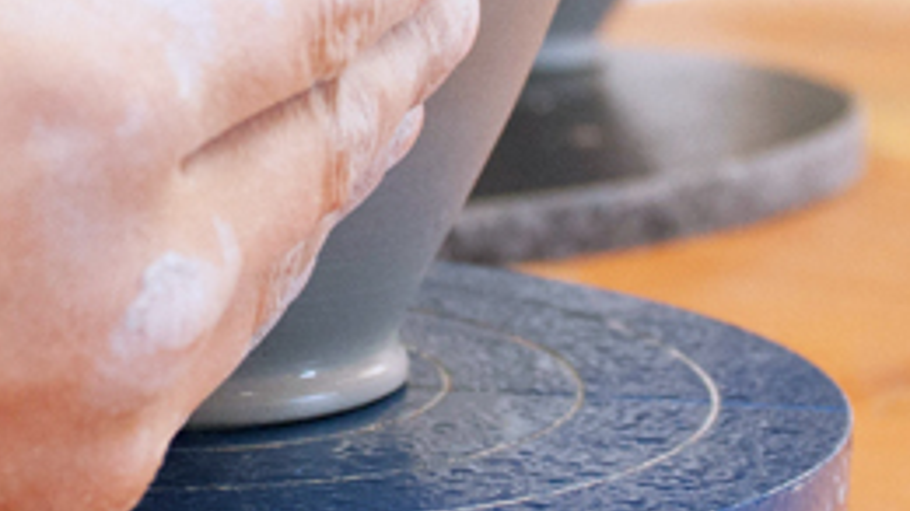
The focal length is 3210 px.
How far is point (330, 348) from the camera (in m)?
0.537
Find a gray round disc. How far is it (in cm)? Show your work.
Position in the image: (656, 155)
Endpoints: (474, 190), (862, 113)
Apparent size = √((862 − 474)² + (190 − 113)²) = 396 px
True size ≈ 11.1 cm
Distance from the camera = focal length × true size / apparent size = 3210 × 11.1 / 396 = 90.0 cm
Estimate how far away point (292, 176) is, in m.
0.455
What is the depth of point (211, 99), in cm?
43.4
